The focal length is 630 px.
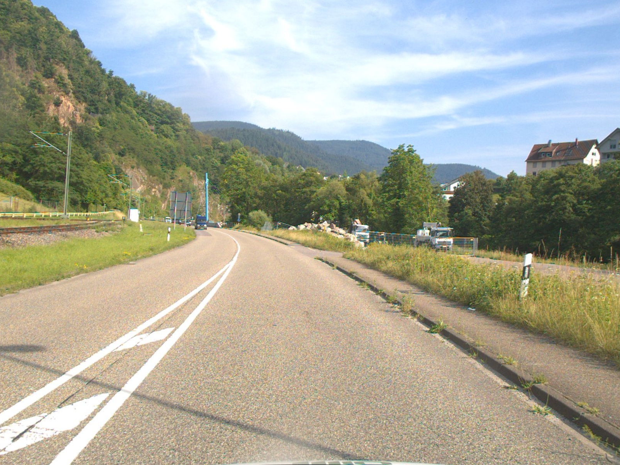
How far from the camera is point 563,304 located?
10060mm

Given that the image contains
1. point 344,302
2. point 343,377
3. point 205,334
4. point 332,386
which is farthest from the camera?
point 344,302

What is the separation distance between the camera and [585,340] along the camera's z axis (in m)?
8.07

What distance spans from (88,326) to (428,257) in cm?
1329

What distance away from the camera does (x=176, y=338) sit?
8784mm

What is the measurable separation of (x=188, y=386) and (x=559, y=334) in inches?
210

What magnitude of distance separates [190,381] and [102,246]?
27049 mm

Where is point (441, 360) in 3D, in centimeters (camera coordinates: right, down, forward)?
(162, 150, 772)

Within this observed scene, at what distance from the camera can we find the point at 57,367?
696 cm

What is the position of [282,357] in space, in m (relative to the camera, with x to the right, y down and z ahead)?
(-0.34, 1.47, 7.73)

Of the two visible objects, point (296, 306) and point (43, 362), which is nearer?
point (43, 362)

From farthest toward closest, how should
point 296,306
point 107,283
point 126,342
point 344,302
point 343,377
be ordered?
point 107,283
point 344,302
point 296,306
point 126,342
point 343,377

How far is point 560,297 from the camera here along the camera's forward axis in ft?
34.4

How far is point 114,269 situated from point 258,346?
48.7 ft

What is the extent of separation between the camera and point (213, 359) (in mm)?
7538

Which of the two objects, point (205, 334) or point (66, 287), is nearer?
point (205, 334)

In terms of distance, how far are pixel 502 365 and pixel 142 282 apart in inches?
485

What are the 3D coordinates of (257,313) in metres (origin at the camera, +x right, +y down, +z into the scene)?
(-0.99, 1.44, 11.72)

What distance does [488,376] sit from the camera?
6846 mm

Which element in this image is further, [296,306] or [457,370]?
[296,306]

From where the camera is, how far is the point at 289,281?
18.6 metres

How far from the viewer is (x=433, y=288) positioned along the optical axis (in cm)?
1564

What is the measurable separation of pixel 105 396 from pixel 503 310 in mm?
7254
